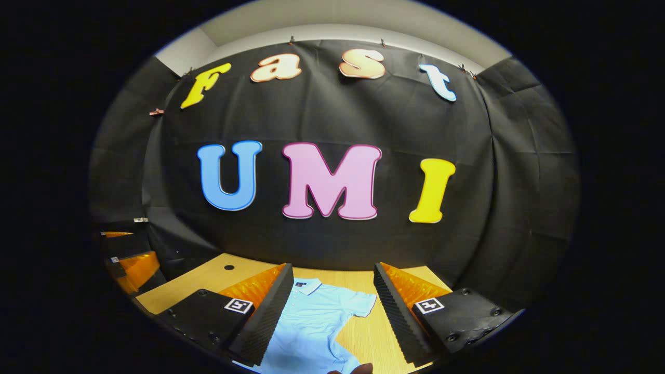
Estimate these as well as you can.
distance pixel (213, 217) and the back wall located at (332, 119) approximately 70.4 centimeters
